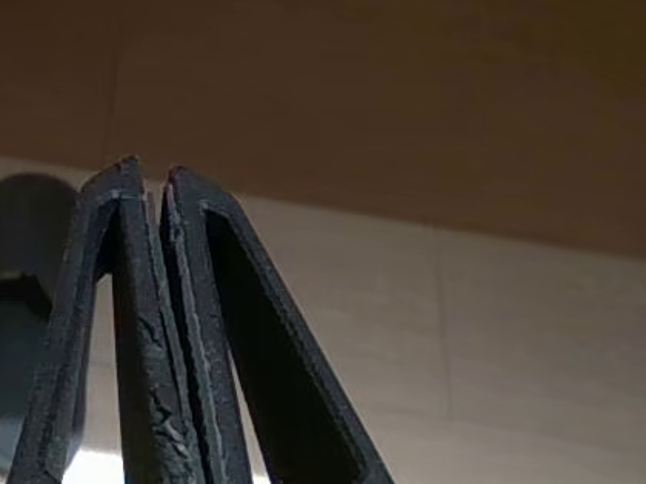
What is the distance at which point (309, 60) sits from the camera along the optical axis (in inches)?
40.17

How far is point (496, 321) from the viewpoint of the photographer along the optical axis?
90.6cm

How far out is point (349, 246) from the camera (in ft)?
2.976

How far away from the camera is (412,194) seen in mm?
958

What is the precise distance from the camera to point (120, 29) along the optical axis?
0.973 metres

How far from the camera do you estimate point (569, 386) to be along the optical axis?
88.9 cm

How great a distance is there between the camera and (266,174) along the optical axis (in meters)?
0.924

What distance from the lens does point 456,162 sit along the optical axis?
0.995 metres

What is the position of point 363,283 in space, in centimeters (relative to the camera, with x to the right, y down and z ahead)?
(3.0, 3.5, 88.8)

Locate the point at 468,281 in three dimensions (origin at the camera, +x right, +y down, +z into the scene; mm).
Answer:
(119, 35, 922)

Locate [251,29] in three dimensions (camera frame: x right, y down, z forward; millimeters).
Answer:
(-75, -216, 1022)

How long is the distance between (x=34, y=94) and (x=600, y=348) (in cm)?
54.5

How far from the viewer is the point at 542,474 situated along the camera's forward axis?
0.837 m
